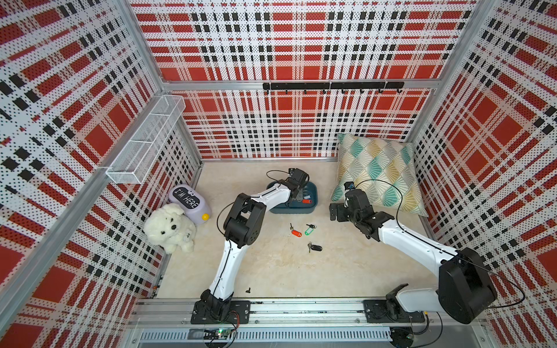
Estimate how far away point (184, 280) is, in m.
0.837
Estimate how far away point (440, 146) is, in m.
0.953
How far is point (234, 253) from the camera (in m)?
0.610
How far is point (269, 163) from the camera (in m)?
1.253
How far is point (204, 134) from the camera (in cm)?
116.3
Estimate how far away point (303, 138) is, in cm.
120.0
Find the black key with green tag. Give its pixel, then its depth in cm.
(309, 230), 95.7 cm
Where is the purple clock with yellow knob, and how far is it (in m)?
(192, 204), 0.922 m
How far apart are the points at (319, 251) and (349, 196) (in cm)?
33.8
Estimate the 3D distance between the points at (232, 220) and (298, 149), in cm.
75.6
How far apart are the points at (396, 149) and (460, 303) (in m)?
0.760
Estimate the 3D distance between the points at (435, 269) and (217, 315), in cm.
60.7
